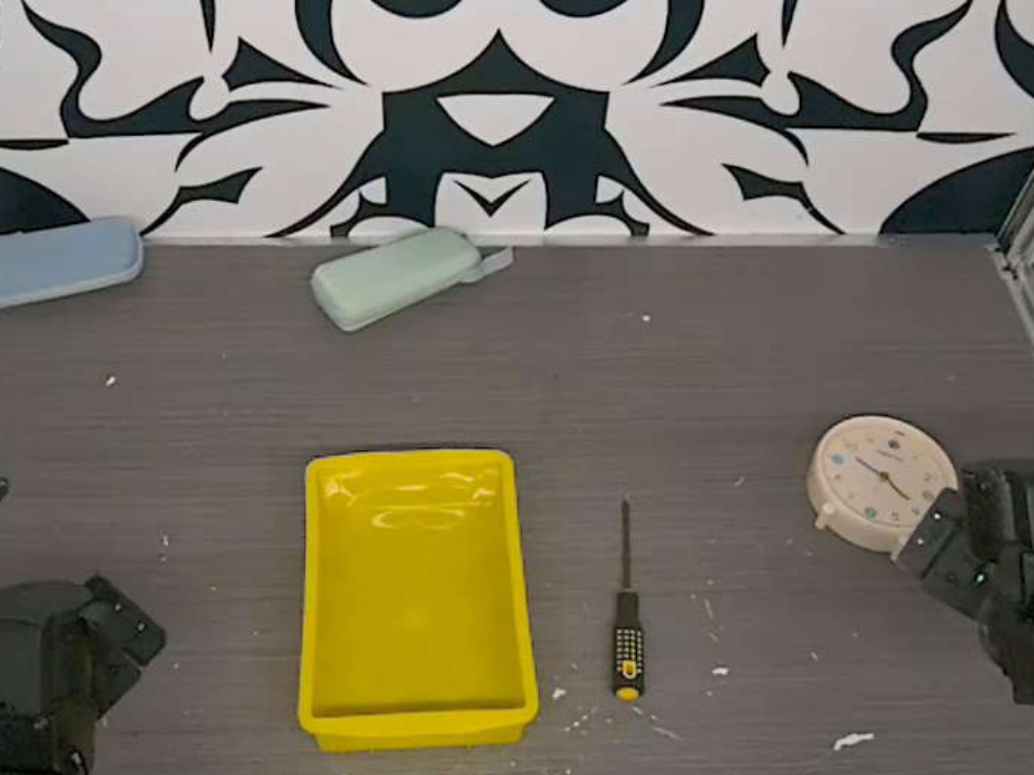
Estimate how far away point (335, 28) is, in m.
1.08
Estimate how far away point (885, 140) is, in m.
1.19
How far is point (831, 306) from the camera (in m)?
1.22
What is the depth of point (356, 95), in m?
1.14
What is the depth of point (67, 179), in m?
1.21
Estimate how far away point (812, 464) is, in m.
1.02
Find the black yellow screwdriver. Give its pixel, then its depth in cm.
(627, 639), 91.3 cm
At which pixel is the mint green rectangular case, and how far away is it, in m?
(356, 293), 1.164 m
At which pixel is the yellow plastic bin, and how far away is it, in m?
(415, 634), 0.938 m
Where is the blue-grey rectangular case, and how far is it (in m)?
(25, 266), 1.190 m
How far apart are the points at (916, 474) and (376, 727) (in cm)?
53.8
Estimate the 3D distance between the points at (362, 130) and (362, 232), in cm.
13.6
